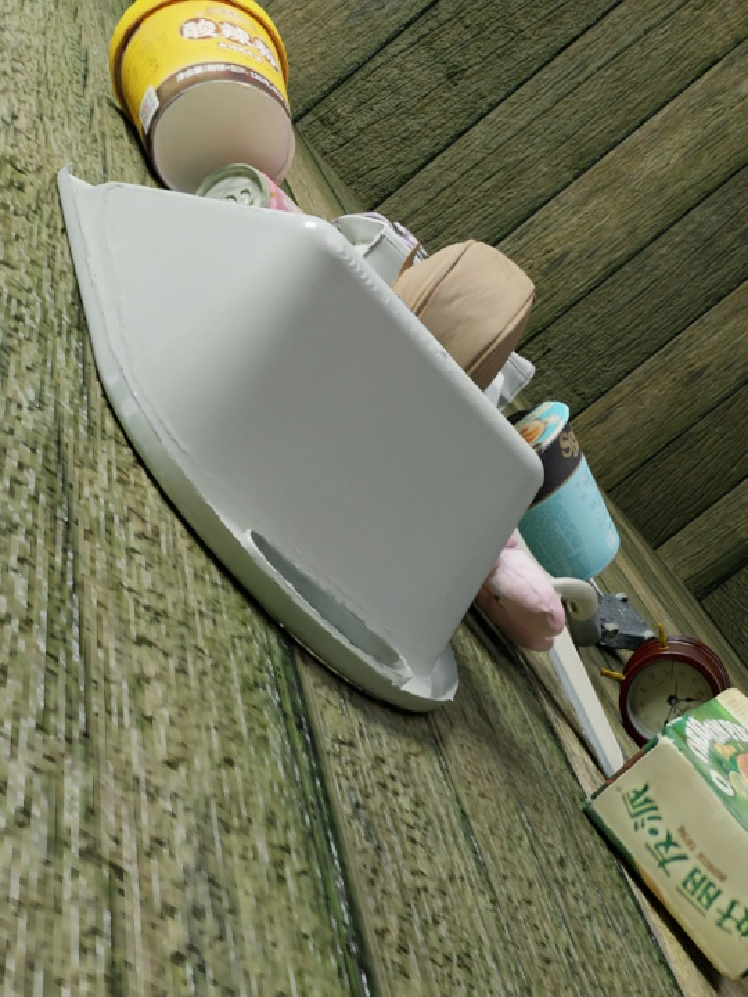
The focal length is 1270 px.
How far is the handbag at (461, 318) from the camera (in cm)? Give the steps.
Opposite edges: (408, 266), (501, 372)
Actual span ≈ 9.8 cm
Span in pixels = √((501 − 408)² + (372 − 266)²) = 141 px
Depth = focal length × actual span / span in pixels = 1270 × 9.8 / 141 = 88.3 cm
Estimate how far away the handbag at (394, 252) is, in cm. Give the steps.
Opposite edges: (350, 214), (518, 395)
Actual span ≈ 22.4 cm
Span in pixels = √((518 − 350)² + (395 − 214)²) = 247 px
Depth = focal length × actual span / span in pixels = 1270 × 22.4 / 247 = 115.2 cm
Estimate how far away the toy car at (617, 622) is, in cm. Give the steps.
Opposite edges: (568, 627), (651, 627)
Actual span ≈ 7.4 cm
Span in pixels = 651 − 568 = 83 px
Depth = focal length × actual span / span in pixels = 1270 × 7.4 / 83 = 113.2 cm
